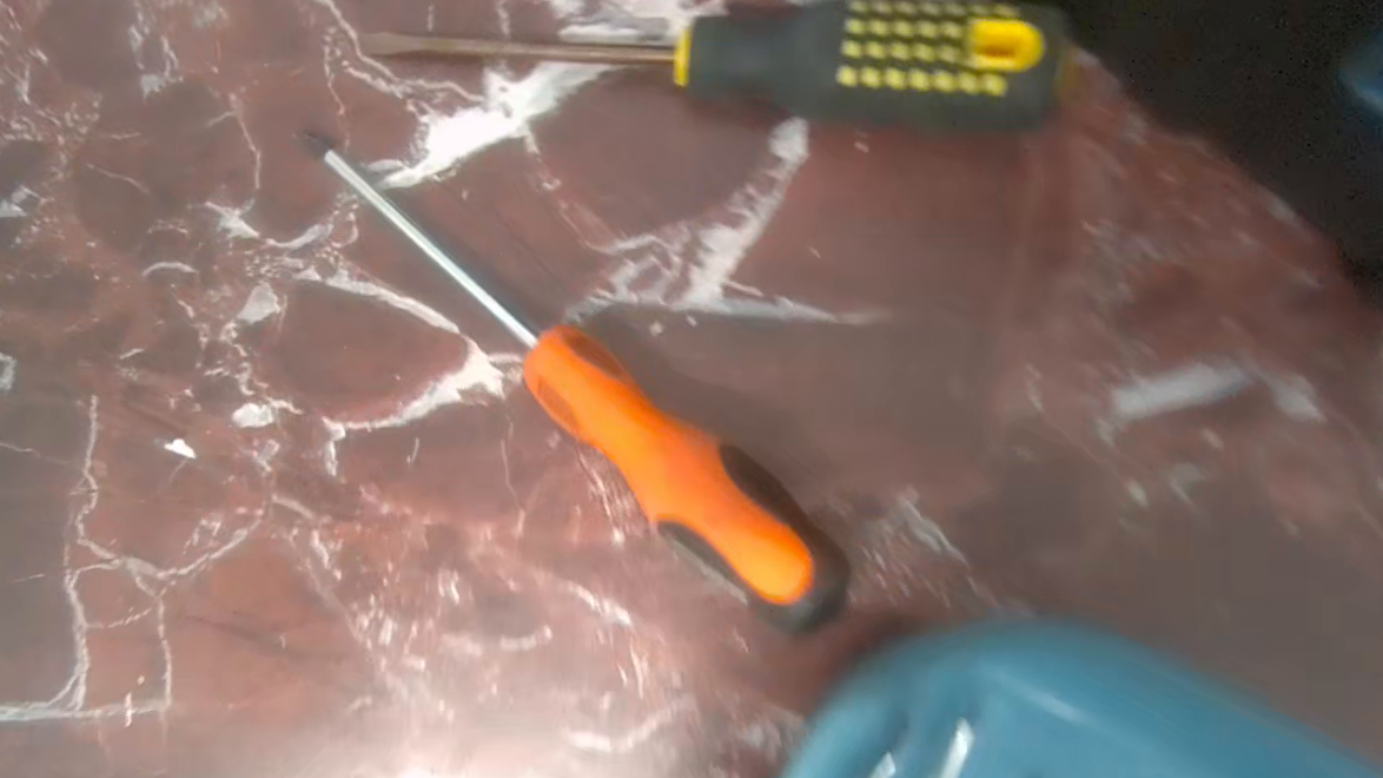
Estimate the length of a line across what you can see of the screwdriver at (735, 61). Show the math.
True size ≈ 18.8 cm
Opposite edges: (369, 55), (1066, 67)
Size in pixels = √((1066 − 369)² + (67 − 55)²) = 697 px
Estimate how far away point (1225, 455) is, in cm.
20.5
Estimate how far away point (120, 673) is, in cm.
25.2
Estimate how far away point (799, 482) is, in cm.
22.1
